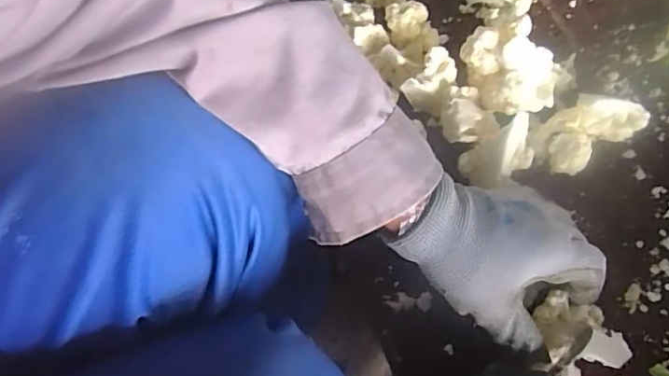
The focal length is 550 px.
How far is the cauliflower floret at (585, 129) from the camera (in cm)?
43.3
